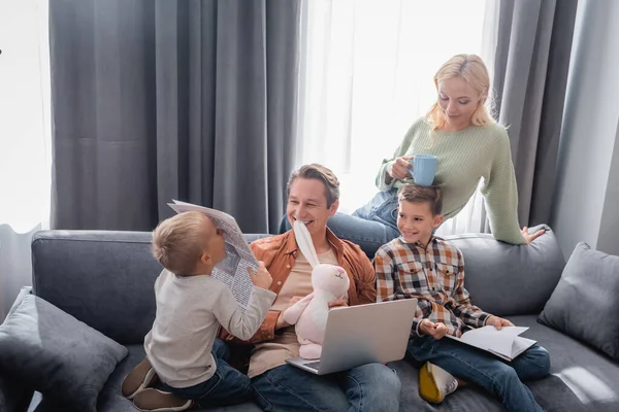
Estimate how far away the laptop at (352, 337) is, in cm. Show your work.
Endpoints: (288, 360), (409, 338)
Physical size ≈ 37.0 cm
Size in pixels = sqrt((409 - 288)^2 + (360 - 338)^2) = 123 px
Focal length ≈ 500 px
Distance from the camera = focal length * physical size / size in pixels = 500 * 37.0 / 123 = 150.4 cm
